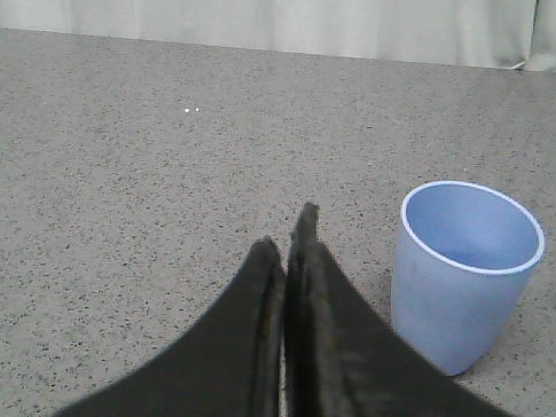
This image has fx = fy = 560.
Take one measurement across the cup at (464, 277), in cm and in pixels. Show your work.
Physical size ≈ 7.0 cm
Edges: (398, 241), (514, 305)
Size in the image = √((514 − 398)² + (305 − 241)²) = 132 px
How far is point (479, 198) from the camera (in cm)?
35.0
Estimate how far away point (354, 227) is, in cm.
47.1
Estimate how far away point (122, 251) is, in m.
0.43
